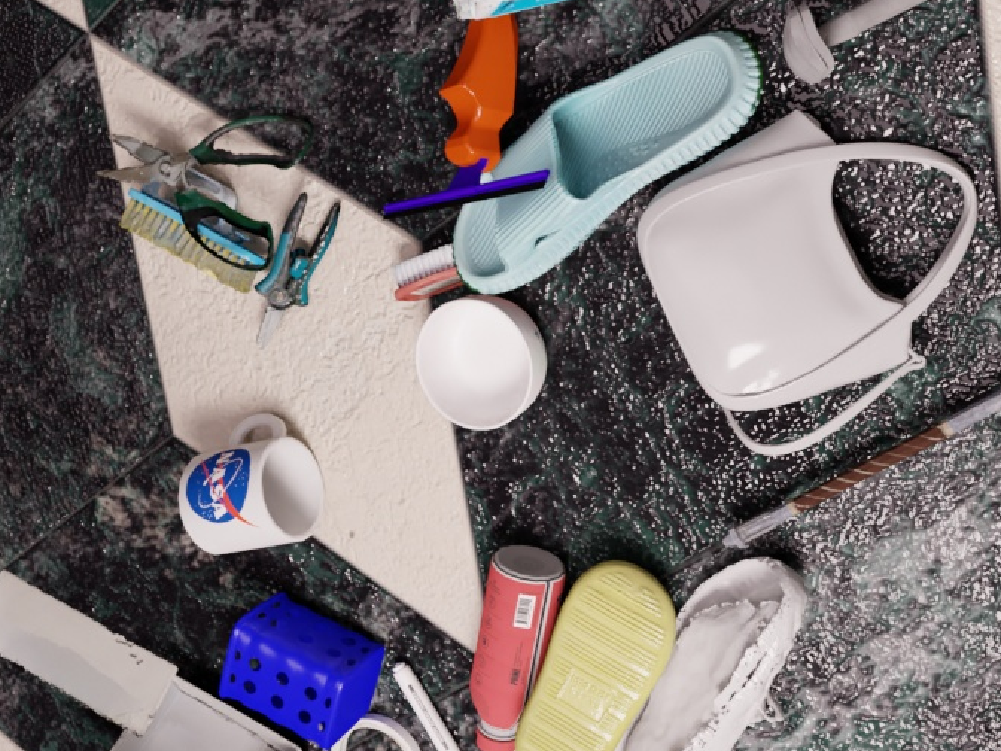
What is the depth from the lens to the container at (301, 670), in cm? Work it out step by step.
Opposite edges: (230, 637), (370, 706)
True size across the view ≈ 14.0 cm
Size in the image = sqrt((370 - 230)^2 + (706 - 637)^2) = 156 px
Focal length ≈ 1370 px
Distance = focal length * true size / size in the image = 1370 * 14.0 / 156 = 122.9 cm
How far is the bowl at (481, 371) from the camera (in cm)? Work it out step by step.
Opposite edges: (480, 295), (480, 431)
True size across the view ≈ 10.8 cm
Size in the image = 431 - 295 = 136 px
Distance = focal length * true size / size in the image = 1370 * 10.8 / 136 = 108.8 cm
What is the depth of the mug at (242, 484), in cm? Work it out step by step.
Opposite edges: (178, 490), (323, 490)
True size across the view ≈ 12.8 cm
Size in the image = 323 - 178 = 145 px
Distance = focal length * true size / size in the image = 1370 * 12.8 / 145 = 120.9 cm
